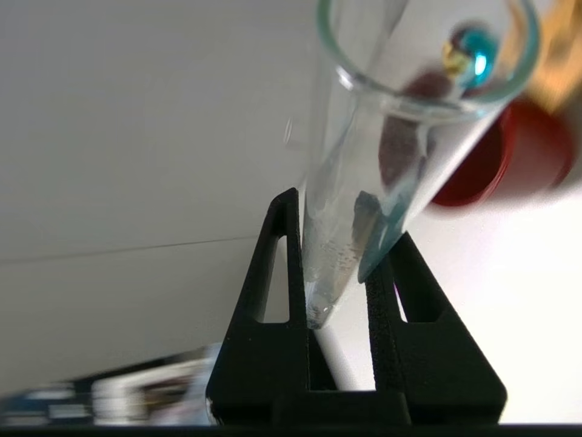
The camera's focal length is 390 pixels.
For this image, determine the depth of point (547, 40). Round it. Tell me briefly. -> Its depth is about 18 cm.
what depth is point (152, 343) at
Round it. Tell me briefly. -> 79 cm or so.
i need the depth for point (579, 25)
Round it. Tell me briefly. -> Approximately 17 cm.
